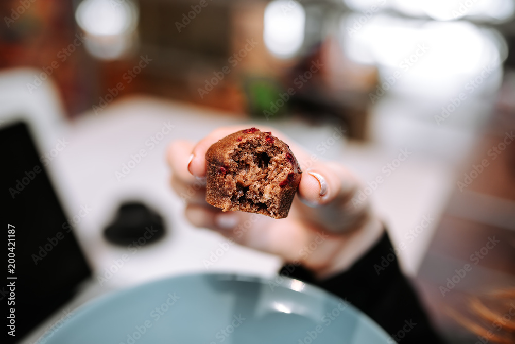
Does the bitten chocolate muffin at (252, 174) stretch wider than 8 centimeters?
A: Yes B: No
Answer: B
